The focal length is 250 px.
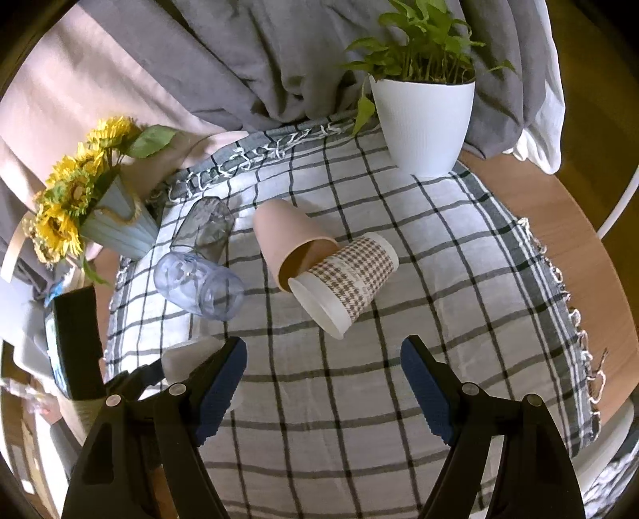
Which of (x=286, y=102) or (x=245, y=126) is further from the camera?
(x=245, y=126)

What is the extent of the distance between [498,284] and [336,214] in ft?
0.73

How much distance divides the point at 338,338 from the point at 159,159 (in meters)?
0.50

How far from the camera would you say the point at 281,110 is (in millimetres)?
382

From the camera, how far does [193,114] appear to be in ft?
1.27

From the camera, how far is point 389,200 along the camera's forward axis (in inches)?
12.34

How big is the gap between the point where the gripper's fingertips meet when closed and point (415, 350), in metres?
0.05

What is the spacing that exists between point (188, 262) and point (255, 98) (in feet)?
1.02

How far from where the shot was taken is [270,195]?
1.226 ft

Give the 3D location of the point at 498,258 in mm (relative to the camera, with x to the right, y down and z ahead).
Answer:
(206, -18, 235)

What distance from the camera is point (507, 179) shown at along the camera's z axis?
28.9 centimetres

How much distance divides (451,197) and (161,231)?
20.56 inches

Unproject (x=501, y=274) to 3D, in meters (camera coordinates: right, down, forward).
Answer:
(0.203, 0.001, 0.226)

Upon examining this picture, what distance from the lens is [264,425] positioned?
0.21m

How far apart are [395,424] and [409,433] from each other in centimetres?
1.8

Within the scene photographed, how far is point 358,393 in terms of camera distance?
212 mm

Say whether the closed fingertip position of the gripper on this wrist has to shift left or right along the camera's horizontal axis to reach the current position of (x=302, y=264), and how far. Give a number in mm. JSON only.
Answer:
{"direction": "left", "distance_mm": 21}

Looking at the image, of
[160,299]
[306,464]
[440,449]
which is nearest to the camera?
[440,449]

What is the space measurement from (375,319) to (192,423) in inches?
8.11

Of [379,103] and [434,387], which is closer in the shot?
[434,387]

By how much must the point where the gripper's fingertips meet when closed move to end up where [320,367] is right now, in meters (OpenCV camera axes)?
(-0.003, 0.057, 0.104)

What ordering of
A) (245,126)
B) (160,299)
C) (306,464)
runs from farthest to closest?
1. (245,126)
2. (160,299)
3. (306,464)

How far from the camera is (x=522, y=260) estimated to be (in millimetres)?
224

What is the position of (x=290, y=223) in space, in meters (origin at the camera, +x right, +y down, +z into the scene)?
(-0.033, -0.051, 0.246)

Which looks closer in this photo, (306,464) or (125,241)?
(306,464)

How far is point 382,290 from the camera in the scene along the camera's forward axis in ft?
0.84

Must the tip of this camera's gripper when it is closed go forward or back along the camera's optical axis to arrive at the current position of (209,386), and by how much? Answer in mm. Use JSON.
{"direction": "back", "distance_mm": 54}
